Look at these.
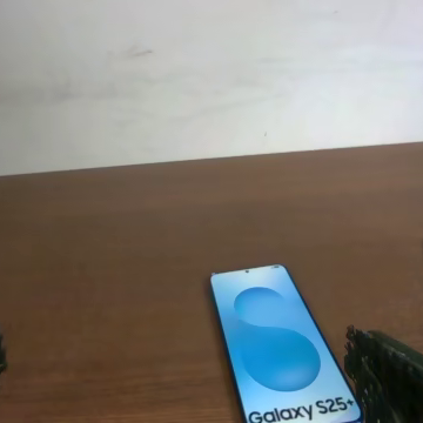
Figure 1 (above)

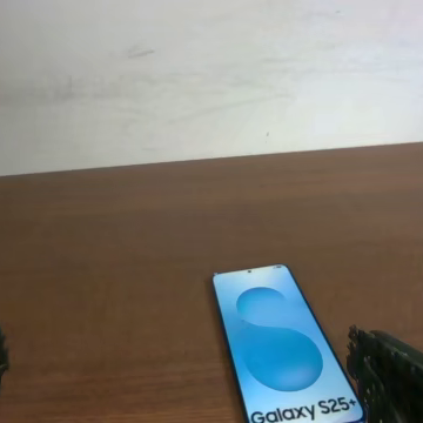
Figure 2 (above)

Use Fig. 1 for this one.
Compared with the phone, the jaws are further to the left in the image.
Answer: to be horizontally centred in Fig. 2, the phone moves left.
